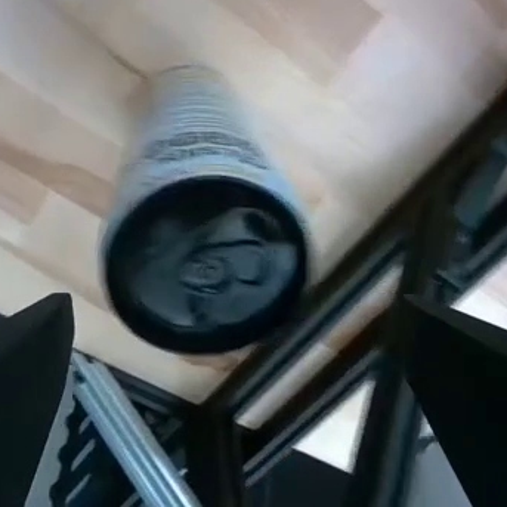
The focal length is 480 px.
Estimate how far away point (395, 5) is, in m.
0.243
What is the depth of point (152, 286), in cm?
13.8
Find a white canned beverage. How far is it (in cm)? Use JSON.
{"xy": [204, 246], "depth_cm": 13.3}
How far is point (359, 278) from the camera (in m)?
0.311
